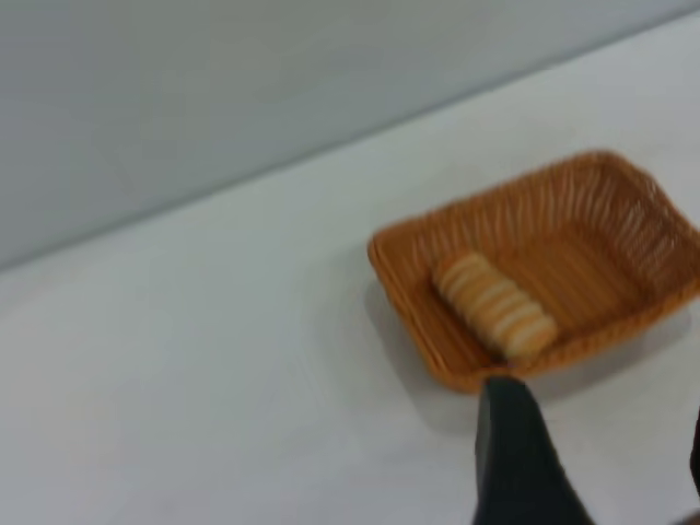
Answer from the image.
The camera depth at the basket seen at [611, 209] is 72.0 cm.
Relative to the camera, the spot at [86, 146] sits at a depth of 74.7 cm.
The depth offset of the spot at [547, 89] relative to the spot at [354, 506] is 32.2 cm.
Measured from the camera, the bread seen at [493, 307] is 63.9 cm away.
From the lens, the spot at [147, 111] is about 74.6 cm away.
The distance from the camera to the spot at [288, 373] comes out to 67.1 cm.
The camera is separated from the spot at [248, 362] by 68.2 cm.
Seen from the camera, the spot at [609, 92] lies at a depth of 89.4 cm.
